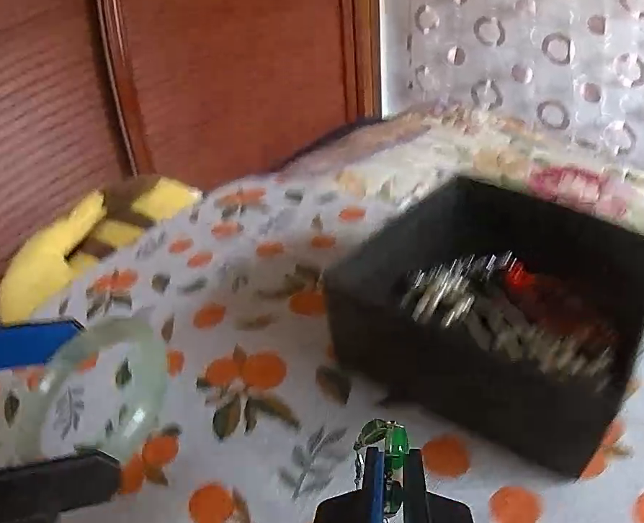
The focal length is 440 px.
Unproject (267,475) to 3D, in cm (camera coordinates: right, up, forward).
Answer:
(-2.5, -8.8, 17.0)

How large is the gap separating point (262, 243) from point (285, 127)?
0.89m

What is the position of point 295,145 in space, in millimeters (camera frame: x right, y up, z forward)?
(-78, 319, 1187)

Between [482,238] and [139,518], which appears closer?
[139,518]

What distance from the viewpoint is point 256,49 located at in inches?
38.59

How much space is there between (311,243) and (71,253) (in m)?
0.39

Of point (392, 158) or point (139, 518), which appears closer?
point (139, 518)

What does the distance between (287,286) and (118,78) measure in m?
0.71

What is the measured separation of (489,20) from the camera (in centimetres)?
173.0

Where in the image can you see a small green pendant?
[394,441]

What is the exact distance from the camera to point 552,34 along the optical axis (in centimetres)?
157.4

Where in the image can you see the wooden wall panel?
(0,48)

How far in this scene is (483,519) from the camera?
5.42 inches

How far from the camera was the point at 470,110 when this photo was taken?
1.33 m

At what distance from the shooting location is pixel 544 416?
13.4cm

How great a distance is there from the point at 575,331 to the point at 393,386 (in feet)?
0.29

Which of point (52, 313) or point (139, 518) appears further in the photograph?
point (52, 313)

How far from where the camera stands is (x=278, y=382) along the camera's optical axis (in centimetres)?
21.3

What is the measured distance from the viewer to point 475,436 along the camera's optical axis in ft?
0.55
